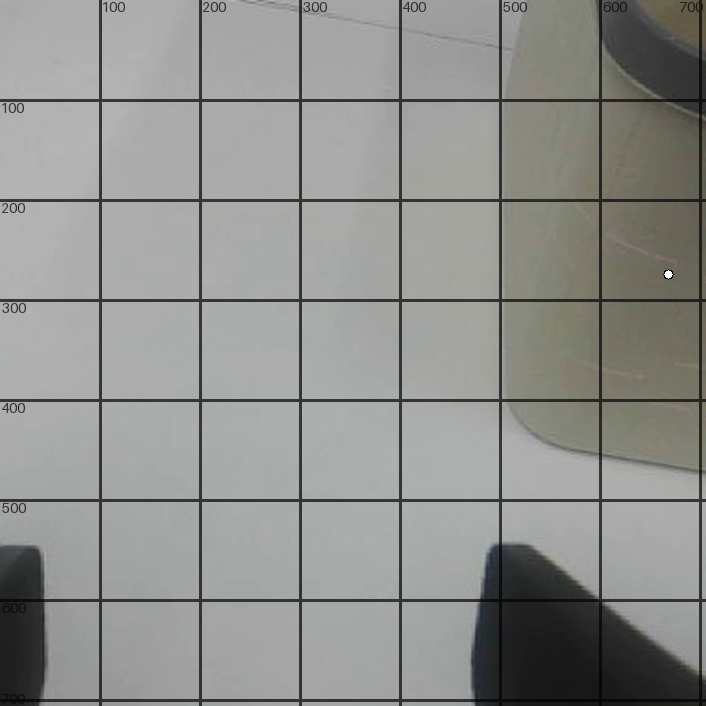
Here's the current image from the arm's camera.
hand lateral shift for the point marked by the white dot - 5.9 inches to the right
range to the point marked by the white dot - 13.2 inches
